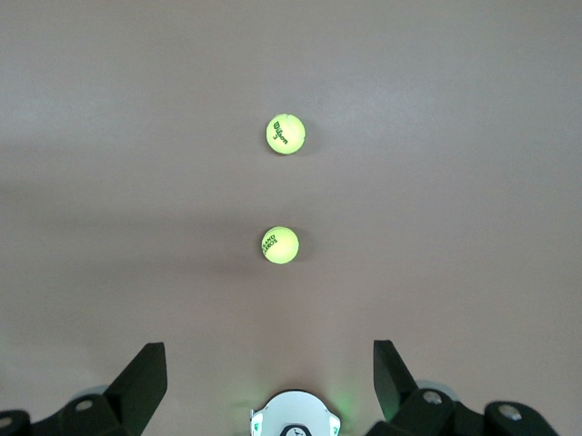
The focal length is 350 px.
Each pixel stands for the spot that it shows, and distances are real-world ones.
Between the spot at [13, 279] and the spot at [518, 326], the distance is 102.9cm.
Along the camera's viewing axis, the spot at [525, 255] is 67.7cm out.
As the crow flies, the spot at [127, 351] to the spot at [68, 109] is 49.5cm.
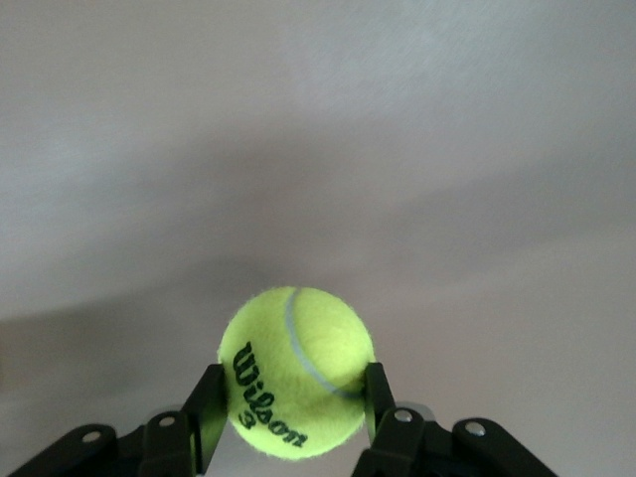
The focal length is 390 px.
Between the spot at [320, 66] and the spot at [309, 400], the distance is 19.0cm.
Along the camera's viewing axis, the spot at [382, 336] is 29.4cm out.
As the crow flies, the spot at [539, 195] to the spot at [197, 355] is 27.6cm.
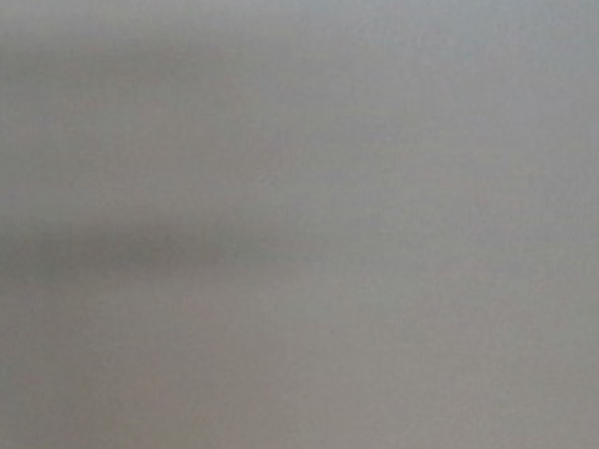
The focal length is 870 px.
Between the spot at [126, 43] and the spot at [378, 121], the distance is 15.5cm.
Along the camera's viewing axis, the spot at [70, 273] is 54.4cm out.
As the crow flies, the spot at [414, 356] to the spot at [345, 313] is 5.5cm.
